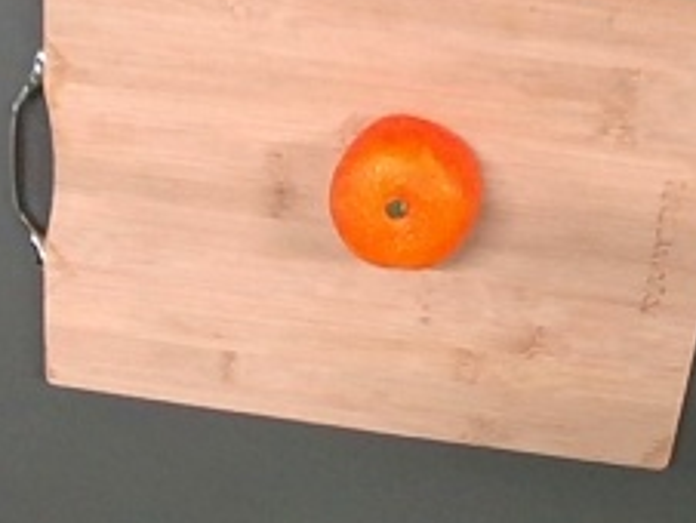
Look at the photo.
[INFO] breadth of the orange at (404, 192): 63 millimetres
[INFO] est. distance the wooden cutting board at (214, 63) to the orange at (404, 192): 119 millimetres
